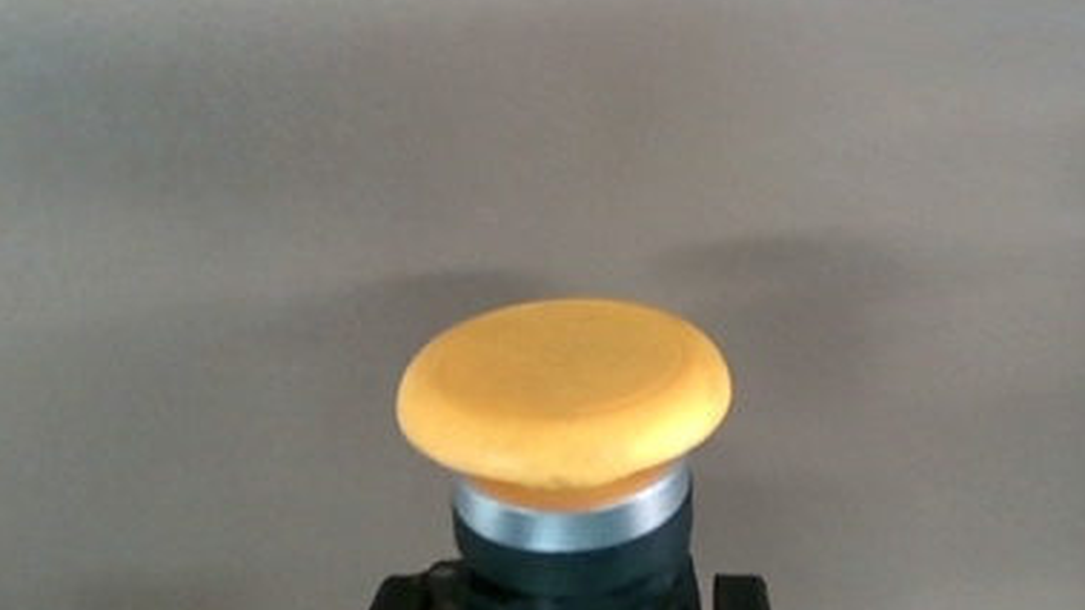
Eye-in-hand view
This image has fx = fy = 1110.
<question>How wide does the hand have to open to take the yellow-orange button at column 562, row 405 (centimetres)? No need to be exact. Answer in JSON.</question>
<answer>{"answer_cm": 4}</answer>
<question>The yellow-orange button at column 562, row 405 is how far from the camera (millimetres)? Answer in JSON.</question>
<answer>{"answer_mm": 131}</answer>
